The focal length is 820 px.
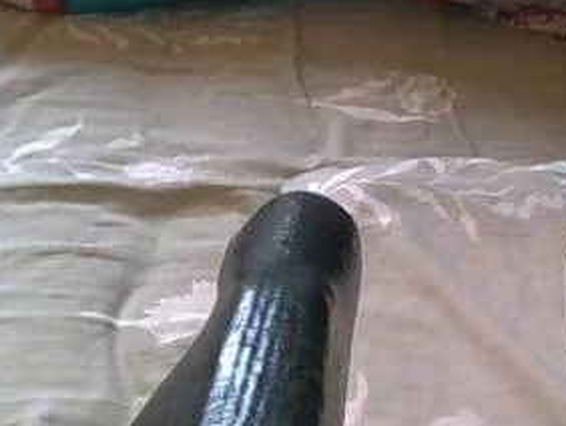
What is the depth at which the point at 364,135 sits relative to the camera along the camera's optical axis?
742 millimetres

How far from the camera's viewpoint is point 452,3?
0.905 metres

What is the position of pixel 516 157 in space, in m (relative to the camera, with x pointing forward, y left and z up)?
(0.717, -0.215, 0.051)

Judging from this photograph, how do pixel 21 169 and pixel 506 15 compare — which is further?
pixel 506 15

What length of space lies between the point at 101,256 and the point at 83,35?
314 mm

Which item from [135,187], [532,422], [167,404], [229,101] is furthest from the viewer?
[229,101]

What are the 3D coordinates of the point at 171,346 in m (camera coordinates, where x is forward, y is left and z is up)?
(0.566, 0.074, -0.091)

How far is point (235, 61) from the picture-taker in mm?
824

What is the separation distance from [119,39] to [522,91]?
0.414m

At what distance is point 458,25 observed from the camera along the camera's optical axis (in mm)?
879

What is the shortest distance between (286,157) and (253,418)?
0.656m

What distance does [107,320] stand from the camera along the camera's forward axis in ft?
1.915

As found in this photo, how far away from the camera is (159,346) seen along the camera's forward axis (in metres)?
0.567

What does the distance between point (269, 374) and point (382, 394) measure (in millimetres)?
350

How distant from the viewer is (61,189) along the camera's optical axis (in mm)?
681

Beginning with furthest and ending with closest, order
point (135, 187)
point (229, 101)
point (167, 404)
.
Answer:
point (229, 101) → point (135, 187) → point (167, 404)

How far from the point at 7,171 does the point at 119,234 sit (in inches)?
4.70

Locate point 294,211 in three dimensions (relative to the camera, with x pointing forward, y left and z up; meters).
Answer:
(0.093, -0.001, 0.000)

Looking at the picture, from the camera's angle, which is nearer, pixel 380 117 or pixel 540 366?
pixel 540 366

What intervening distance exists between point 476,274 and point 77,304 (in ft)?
0.950

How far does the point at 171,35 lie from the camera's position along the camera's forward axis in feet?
2.796

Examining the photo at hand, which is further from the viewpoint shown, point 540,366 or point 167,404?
point 540,366

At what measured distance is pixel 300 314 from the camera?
74mm
